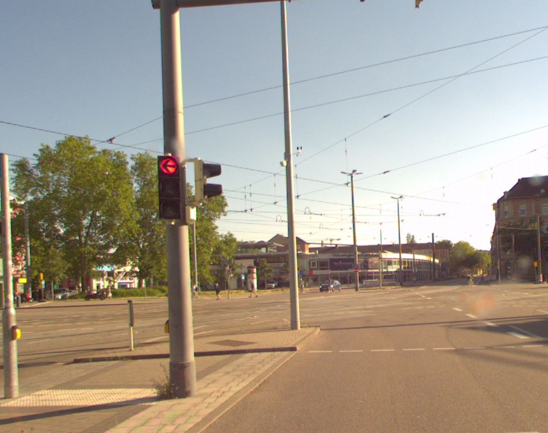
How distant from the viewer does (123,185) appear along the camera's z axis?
60.9m

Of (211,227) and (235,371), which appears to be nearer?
(235,371)

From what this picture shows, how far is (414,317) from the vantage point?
17.4 meters

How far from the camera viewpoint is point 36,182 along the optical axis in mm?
65749

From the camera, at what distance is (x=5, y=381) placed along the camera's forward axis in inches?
357

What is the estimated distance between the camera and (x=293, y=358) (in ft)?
30.0

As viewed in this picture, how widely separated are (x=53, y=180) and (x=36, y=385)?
60.1 meters

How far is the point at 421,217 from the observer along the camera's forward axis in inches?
1229

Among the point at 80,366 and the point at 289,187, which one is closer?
the point at 80,366

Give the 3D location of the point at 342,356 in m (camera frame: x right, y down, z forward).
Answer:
(1.40, 2.76, 9.18)

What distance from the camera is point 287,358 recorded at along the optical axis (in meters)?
9.05

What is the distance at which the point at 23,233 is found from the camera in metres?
60.5

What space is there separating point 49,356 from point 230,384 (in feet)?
21.4

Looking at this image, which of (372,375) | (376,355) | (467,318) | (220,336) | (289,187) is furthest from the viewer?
(467,318)

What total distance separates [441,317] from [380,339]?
669 cm

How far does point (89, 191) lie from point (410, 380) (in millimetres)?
56715

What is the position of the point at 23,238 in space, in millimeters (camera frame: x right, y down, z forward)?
(-27839, 2961, 61613)

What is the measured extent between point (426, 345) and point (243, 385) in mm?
5158

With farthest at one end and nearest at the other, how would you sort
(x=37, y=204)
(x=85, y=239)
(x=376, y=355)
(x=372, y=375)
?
1. (x=37, y=204)
2. (x=85, y=239)
3. (x=376, y=355)
4. (x=372, y=375)

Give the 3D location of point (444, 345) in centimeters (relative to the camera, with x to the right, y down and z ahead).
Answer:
(397, 292, 1020)

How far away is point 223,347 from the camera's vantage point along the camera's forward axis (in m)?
10.6

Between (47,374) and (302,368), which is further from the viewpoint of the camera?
(47,374)

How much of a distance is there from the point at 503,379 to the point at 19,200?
64912 mm
